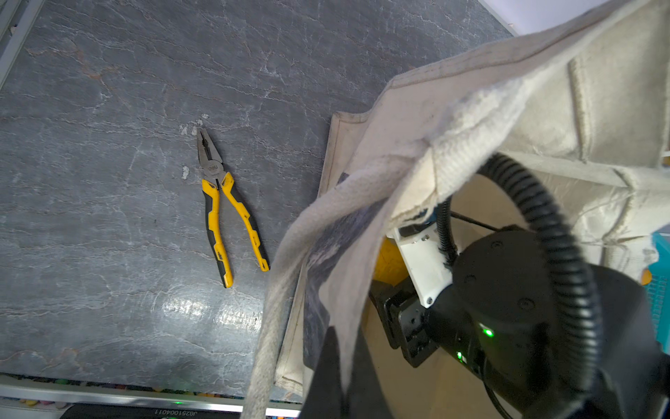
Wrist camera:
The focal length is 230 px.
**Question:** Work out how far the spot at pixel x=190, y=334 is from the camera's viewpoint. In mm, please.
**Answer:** 281mm

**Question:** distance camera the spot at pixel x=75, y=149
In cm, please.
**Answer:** 24.4cm

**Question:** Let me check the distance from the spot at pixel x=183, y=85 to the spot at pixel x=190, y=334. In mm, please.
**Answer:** 278mm

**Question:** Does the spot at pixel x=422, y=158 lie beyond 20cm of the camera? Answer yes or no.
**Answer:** no

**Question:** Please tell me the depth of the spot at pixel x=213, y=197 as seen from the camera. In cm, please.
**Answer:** 27.6cm

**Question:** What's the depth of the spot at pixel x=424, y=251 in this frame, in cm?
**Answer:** 20.2cm

